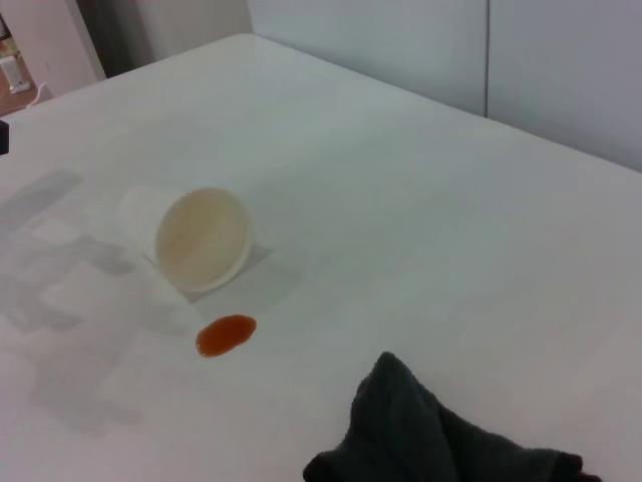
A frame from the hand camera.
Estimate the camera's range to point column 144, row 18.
158.7 cm

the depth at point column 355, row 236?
45.2 cm

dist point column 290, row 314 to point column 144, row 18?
142.1 cm

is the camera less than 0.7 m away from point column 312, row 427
yes

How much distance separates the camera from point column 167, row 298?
42.2 cm

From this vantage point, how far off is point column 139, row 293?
43.1 cm

